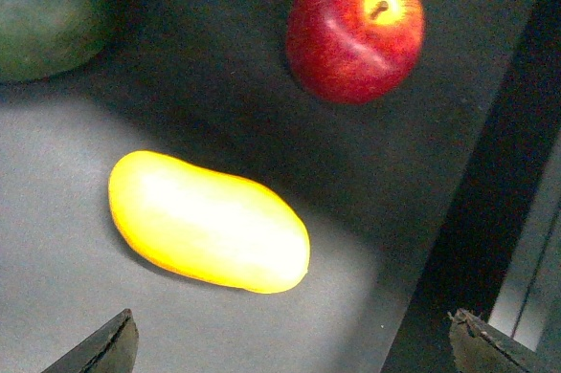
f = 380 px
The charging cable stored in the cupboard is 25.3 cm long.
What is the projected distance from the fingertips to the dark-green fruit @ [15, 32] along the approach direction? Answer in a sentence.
Along the gripper's pointing direction, the dark-green fruit @ [15, 32] lies ahead of the fingertips by 118 millimetres.
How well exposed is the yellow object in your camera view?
Overexposed, with washed-out detail
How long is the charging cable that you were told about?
The charging cable is 25.3 cm long.
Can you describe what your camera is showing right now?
A bright yellow oblong object lies on a dark grey surface, with a round red fruit and part of a dark-green object near the top, and gripper tips at the bottom corners.
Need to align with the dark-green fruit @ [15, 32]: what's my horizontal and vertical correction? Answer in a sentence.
Aligning the claw with the dark-green fruit @ [15, 32] in the gripper's frame takes 117 millimetres to the left and 63 millimetres up.
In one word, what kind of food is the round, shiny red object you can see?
Fruit
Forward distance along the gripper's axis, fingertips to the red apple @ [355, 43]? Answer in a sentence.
For the fingertips to be even with the red apple @ [355, 43], the arm must advance 157 millimetres.
